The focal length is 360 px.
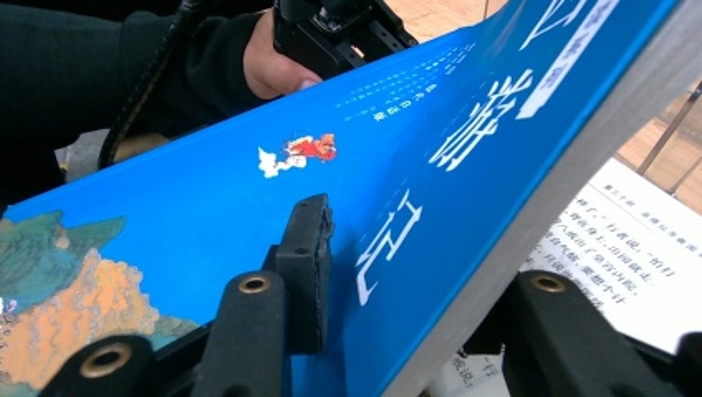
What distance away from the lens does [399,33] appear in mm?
237

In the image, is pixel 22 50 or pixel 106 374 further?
pixel 22 50

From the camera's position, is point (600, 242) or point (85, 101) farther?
point (85, 101)

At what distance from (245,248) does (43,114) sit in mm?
318

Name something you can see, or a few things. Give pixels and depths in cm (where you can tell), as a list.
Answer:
- printed page (611, 240): 21.9 cm
- blue cover (249, 191)

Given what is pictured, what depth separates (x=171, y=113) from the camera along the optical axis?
1.041 ft

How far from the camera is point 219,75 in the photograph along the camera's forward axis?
0.271m

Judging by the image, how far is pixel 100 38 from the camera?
0.303 meters

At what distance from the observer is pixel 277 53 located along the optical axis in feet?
0.765

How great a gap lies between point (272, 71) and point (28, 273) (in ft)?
0.551

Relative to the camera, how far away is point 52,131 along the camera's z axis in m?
0.331

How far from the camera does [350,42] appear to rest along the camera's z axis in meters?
0.229

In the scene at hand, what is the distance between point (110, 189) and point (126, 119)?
18.7 centimetres

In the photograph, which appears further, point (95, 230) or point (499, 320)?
point (95, 230)

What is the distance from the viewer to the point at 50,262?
127 mm

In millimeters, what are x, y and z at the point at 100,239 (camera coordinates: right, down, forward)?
(-96, 16, 136)

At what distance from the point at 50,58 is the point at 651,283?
458 millimetres

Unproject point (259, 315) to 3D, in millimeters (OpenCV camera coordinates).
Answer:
(-15, 20, 61)
